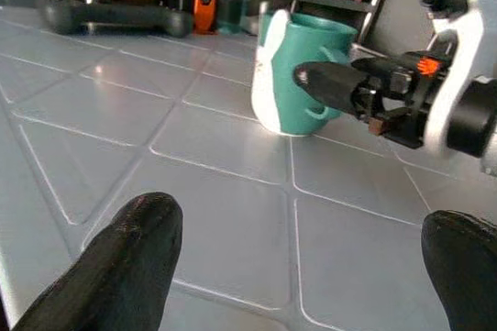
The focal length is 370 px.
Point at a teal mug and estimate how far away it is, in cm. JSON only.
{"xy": [296, 38], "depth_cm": 28.4}
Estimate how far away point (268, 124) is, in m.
0.334
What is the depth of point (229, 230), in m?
0.205
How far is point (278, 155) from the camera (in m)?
0.296
